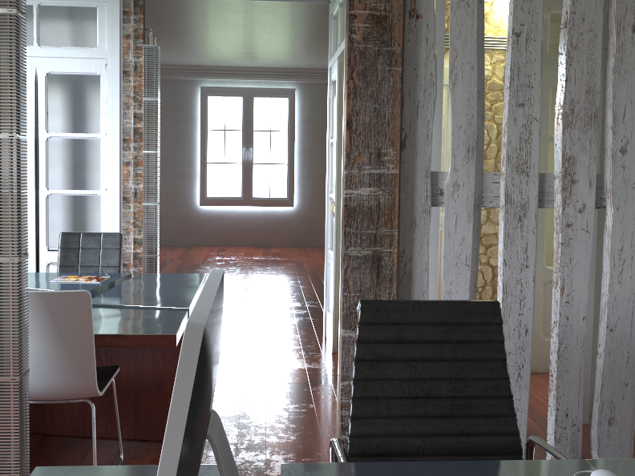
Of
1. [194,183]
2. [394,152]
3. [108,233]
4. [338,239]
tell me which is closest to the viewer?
[394,152]

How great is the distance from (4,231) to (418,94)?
1.43 metres

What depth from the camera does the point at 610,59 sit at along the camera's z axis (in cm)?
237

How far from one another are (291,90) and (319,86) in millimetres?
497

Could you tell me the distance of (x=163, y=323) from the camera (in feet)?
10.9

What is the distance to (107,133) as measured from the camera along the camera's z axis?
5334mm

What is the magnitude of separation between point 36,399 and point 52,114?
3360 millimetres

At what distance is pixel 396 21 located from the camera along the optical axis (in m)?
2.25

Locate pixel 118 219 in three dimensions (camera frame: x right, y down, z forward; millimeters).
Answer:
(-1521, -139, 5405)

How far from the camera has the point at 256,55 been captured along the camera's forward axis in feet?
34.1

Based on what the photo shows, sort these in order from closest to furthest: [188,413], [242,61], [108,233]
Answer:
[188,413]
[108,233]
[242,61]

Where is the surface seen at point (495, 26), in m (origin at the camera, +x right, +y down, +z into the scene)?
(1.48, -1.76, 5.82)

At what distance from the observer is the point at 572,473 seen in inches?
63.4

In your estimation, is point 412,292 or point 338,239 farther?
point 338,239

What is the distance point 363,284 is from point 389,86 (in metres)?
0.65

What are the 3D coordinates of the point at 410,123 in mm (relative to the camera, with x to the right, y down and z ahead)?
(308, -377, 2327)

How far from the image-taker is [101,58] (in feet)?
17.3

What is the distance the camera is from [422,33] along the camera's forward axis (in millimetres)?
2298

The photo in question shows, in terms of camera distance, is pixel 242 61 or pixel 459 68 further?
pixel 242 61

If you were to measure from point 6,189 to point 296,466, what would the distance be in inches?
52.9

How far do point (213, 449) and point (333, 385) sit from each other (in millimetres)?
3597

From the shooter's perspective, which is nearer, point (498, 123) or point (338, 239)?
point (338, 239)

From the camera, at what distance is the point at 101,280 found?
442 centimetres
